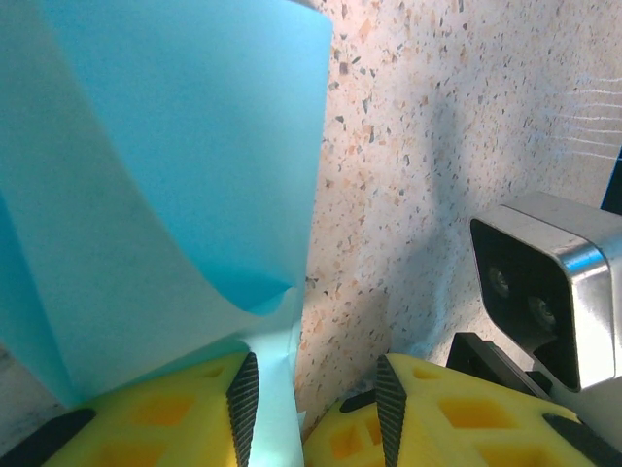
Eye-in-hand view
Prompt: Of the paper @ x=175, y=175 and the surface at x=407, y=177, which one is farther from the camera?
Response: The surface at x=407, y=177 is further.

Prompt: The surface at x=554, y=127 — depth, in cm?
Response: Somewhere near 23.5 cm.

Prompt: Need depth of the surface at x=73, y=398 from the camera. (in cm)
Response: Somewhere near 6.5 cm.

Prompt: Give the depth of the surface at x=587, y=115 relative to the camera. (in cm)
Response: It's about 29.2 cm away.

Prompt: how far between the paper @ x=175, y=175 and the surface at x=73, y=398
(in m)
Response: approx 0.043 m

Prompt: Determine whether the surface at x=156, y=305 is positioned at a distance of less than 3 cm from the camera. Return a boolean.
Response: false

